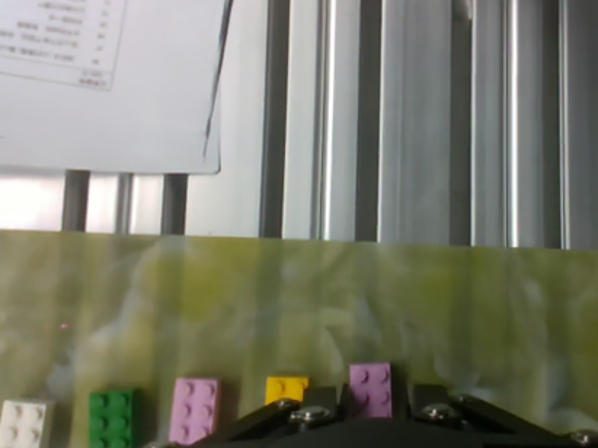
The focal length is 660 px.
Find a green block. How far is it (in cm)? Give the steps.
Pixel: (112, 431)
Endpoints: (89, 434), (133, 434)
Apparent size = 133 - 89 = 44 px
Physical size: about 1.6 cm
Depth = focal length * physical size / apparent size = 660 * 1.6 / 44 = 24.0 cm
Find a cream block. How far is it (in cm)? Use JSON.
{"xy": [24, 434], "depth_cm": 25.0}
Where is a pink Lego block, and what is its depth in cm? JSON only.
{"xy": [371, 380], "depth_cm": 25.8}
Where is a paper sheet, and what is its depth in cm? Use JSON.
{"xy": [64, 60], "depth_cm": 27.8}
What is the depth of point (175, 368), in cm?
26.4
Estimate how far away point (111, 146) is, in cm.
27.5
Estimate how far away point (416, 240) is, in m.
0.28
